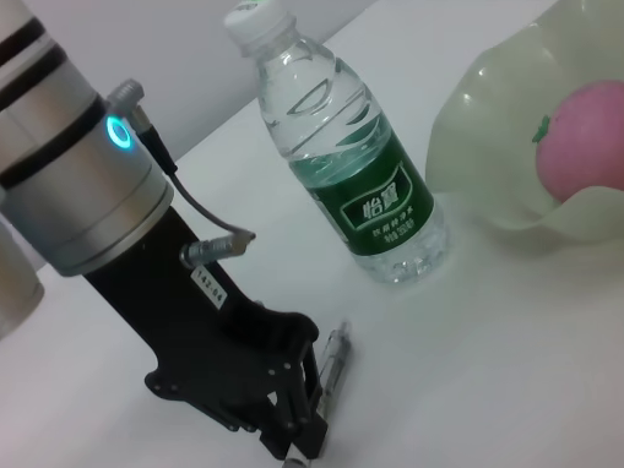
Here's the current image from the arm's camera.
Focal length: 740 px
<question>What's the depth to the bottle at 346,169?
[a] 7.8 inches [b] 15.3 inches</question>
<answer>b</answer>
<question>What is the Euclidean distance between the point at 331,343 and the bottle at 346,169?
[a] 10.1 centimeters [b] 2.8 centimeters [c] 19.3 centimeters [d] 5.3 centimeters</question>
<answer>a</answer>
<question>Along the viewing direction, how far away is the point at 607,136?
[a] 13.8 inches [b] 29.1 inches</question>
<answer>a</answer>
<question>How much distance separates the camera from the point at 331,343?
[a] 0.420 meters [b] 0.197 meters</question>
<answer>a</answer>
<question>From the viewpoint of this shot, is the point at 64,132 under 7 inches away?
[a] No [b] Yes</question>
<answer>a</answer>
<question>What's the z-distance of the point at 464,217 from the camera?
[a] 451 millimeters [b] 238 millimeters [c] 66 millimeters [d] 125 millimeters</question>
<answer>a</answer>
